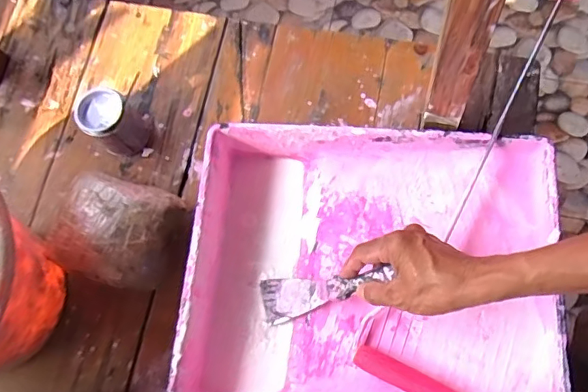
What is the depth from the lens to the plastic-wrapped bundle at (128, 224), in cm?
53.0
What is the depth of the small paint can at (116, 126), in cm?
57.2
